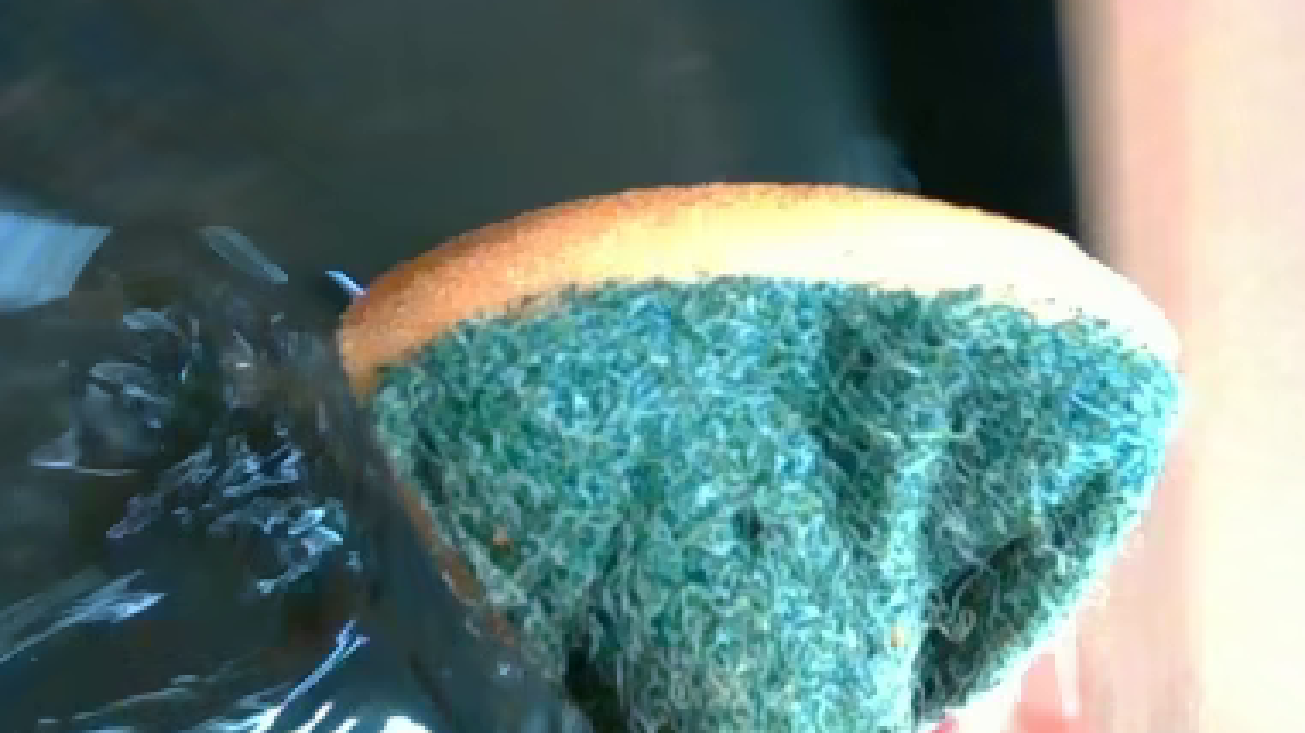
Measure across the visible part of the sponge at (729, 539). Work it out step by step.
Physical size ≈ 4.1 cm
Opposite edges: (549, 676), (1038, 306)
Size in the image = √((1038 - 549)² + (676 - 306)²) = 613 px
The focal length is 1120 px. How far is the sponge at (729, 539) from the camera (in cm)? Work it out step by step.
Depth = focal length × physical size / size in the image = 1120 × 4.1 / 613 = 7.5 cm
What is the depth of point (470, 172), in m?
0.125
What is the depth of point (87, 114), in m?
0.090
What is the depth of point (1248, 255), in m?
0.481
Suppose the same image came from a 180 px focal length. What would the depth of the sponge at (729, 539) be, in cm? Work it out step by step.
Depth = focal length × physical size / size in the image = 180 × 4.1 / 613 = 1.2 cm
